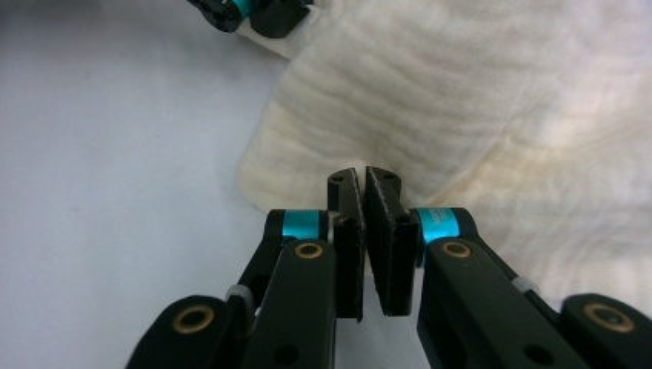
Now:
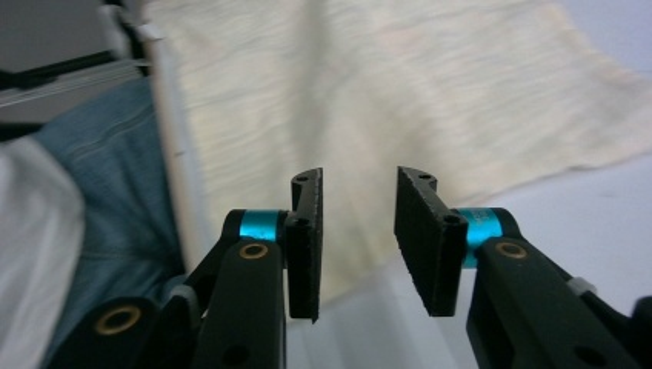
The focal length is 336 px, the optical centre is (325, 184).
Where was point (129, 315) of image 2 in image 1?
on the gripper
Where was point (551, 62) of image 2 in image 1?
[621, 156]
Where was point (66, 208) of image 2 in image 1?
out of view
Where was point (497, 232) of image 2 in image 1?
on the gripper
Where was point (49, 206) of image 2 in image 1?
out of view
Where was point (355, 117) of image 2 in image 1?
hidden
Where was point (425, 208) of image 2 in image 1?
on the gripper
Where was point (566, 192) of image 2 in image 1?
out of view
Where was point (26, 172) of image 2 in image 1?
out of view
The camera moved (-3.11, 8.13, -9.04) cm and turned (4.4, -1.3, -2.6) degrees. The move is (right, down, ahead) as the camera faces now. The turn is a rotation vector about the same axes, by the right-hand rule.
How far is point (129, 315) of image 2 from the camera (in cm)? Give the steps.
Same point in image 1: it moves with the camera, so can't triangulate
Estimated depth ≈ 5.4 cm
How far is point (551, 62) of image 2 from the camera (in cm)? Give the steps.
Same point in image 1: (621, 156)
Lens distortion: small
Without the rotation = (621, 156) rotated by (-4.4, 1.3, 2.6) degrees = (635, 195)
Shift in y = 195 - 62 = 133 px
Pixels from centre = 195 - 184 = 11 px
Depth = (focal length * move down - pixels from centre * move ahead) / shift = (336 * 8.13 - 11 * (-9.04)) / 133 = (2731.68 - (-99.44)) / 133 = 2831.12 / 133 = 21.3 cm
